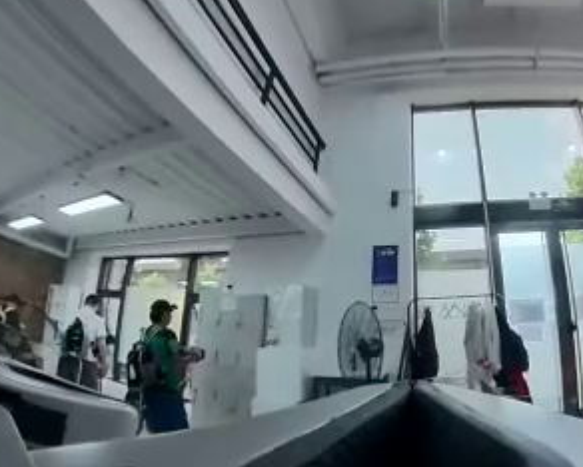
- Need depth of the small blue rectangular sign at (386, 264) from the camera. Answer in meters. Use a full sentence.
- The depth of the small blue rectangular sign at (386, 264) is 3.48 m.
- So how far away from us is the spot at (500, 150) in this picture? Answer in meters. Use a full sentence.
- The spot at (500, 150) appears at a camera distance of 3.50 m.
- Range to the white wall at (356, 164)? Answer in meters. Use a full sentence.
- The z-distance from the camera to the white wall at (356, 164) is 4.16 m.
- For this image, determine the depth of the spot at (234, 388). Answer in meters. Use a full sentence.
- Relative to the camera, the spot at (234, 388) sits at a depth of 3.29 m.
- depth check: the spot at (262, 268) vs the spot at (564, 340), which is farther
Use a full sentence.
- Between the spot at (564, 340) and the spot at (262, 268), the one that lies farther from the camera is the spot at (262, 268).
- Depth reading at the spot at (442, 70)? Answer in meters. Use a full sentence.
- The estimated depth of the spot at (442, 70) from the camera is 3.78 m.
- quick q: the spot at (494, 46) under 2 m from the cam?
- No.
